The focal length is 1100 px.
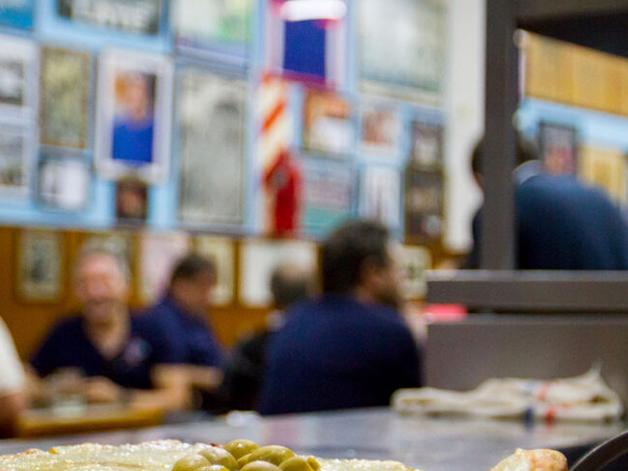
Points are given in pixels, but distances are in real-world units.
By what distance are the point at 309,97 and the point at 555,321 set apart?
5.23m

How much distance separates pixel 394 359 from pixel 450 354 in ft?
3.05

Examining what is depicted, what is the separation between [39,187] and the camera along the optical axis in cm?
601

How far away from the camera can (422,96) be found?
27.2ft

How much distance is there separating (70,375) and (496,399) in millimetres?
3475

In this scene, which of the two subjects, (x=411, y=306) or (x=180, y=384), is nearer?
(x=180, y=384)

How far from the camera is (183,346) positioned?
243 inches

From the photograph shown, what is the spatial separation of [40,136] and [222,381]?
166 centimetres

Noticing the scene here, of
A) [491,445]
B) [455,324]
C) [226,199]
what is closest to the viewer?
[491,445]

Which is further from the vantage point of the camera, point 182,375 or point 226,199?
point 226,199

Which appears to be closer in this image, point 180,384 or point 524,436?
point 524,436

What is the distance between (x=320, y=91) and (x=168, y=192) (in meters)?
1.47

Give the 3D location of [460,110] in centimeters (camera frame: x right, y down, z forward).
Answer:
(113, -96, 851)

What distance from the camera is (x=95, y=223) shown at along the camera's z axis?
6.32 metres

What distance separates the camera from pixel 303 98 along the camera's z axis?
7.46 metres

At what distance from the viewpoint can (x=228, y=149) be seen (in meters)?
7.00

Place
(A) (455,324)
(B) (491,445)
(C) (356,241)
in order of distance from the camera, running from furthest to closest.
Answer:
(C) (356,241) → (A) (455,324) → (B) (491,445)

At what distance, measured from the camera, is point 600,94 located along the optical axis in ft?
14.6

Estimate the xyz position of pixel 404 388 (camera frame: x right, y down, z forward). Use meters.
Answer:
(0.29, 0.49, 3.53)

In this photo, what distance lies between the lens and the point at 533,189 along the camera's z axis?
3060 mm

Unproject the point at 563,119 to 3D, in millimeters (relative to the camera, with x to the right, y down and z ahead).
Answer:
(1975, -912, 8741)

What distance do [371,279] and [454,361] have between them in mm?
1229

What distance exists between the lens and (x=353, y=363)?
349cm
